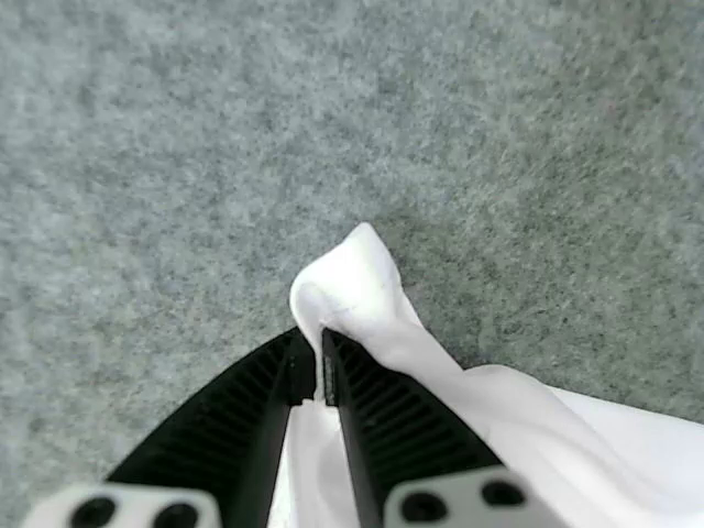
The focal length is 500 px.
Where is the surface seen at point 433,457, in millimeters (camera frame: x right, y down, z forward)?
(16, 34, 85)

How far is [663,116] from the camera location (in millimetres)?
119

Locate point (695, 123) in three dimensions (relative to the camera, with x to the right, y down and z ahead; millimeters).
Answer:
(85, -32, 120)

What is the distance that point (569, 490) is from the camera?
133 millimetres

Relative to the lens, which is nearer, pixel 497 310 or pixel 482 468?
pixel 482 468

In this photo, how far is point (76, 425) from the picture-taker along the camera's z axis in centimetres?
12.9

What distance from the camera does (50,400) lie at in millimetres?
126

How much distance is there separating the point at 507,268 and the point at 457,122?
0.127 feet

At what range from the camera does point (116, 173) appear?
11.3cm

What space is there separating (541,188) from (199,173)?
81 millimetres

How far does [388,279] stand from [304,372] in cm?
3.0

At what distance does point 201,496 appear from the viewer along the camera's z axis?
73 mm

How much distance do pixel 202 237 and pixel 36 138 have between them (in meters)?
0.041

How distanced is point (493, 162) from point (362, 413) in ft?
0.216

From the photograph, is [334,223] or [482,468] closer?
[482,468]

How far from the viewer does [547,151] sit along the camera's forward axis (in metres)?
0.120

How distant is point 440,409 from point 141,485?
54 millimetres

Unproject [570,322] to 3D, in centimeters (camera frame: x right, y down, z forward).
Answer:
(6.1, 1.7, 13.2)

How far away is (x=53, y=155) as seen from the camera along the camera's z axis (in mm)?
112

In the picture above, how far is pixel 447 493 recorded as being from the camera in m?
0.073

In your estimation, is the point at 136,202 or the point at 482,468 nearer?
the point at 482,468
